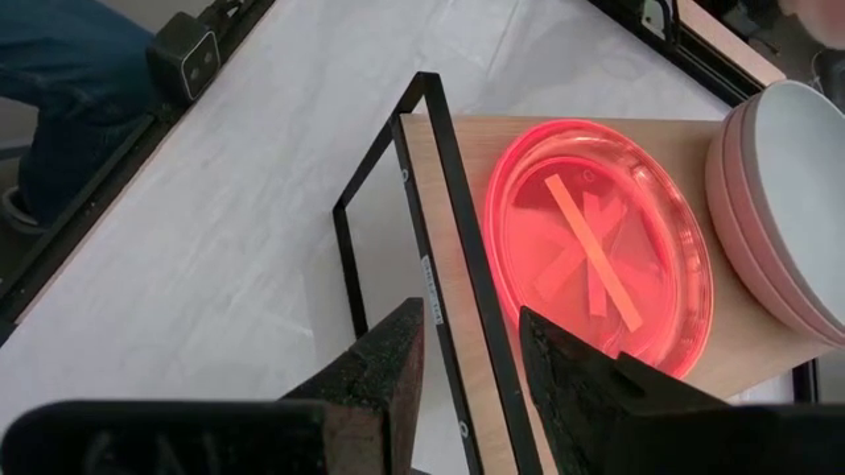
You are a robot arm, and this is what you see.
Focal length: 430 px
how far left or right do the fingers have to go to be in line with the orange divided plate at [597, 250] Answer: 8.9 centimeters right
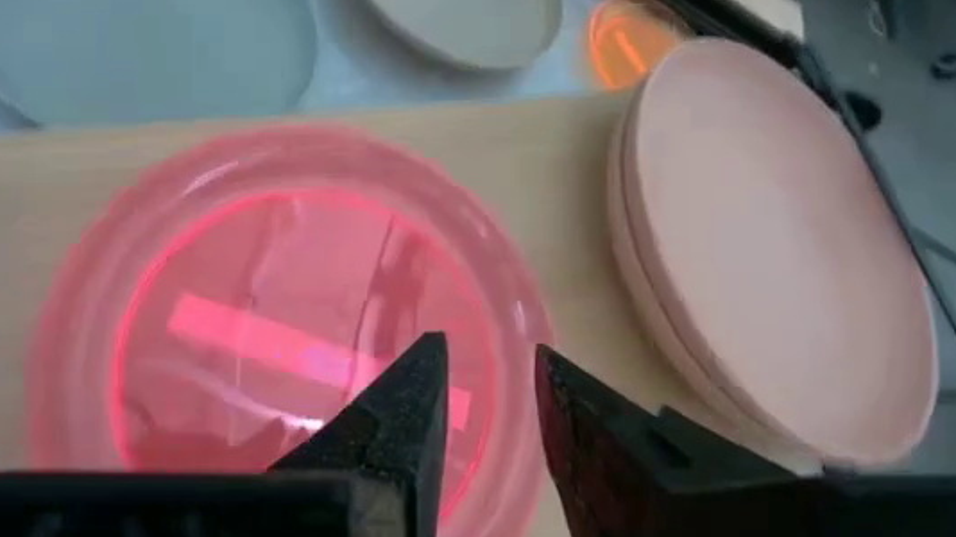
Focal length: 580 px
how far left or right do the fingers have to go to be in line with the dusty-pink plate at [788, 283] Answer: 16.7 centimeters right
